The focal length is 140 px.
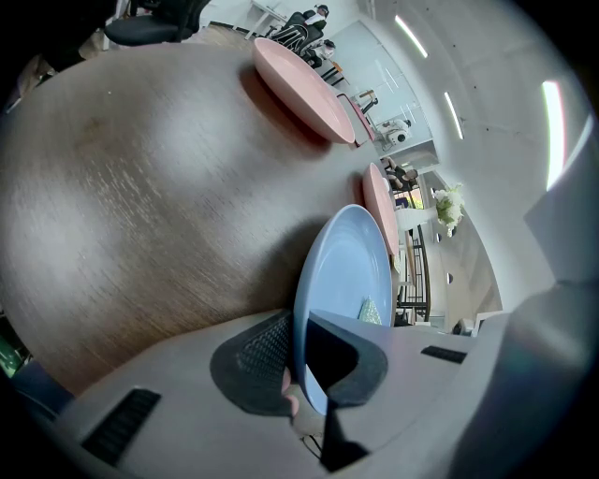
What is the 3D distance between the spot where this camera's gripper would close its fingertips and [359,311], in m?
0.115

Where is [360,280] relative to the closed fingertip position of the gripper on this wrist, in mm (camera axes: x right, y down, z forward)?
(83, 1, 78)

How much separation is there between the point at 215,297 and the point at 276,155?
0.132 meters

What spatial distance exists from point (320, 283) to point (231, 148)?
0.141m

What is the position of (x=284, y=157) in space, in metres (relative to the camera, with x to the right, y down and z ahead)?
(-0.014, -0.088, 0.133)

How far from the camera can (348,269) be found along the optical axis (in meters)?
0.166

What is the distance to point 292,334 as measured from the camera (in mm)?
94

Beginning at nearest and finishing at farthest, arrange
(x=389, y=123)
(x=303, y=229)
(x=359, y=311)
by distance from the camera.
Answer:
1. (x=303, y=229)
2. (x=359, y=311)
3. (x=389, y=123)

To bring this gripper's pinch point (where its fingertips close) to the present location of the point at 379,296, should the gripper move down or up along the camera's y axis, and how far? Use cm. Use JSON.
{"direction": "down", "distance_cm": 4.5}

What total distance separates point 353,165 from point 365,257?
227 millimetres

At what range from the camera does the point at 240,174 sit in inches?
3.77

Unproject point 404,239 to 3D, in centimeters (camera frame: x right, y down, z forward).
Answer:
(134.6, -4.0, 152.3)

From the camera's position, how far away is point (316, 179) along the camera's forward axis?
16.9 cm

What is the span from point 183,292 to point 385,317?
11.72 inches

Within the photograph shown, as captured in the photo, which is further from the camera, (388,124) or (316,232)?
(388,124)

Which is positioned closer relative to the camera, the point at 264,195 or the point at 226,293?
the point at 226,293

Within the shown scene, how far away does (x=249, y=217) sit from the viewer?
0.097 metres

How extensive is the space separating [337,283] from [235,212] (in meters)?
0.123

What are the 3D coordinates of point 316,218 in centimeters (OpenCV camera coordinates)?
(2.2, -2.6, 15.4)

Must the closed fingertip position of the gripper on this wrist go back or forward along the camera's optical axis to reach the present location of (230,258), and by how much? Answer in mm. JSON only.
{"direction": "back", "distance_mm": 27}

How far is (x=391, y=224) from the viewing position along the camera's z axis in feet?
1.305

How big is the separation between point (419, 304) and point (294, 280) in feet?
9.014

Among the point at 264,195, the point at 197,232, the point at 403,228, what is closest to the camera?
the point at 197,232

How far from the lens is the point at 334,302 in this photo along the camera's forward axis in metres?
0.144

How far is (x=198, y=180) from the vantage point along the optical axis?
74mm

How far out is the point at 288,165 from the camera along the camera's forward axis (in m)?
0.136

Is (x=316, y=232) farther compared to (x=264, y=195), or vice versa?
(x=316, y=232)
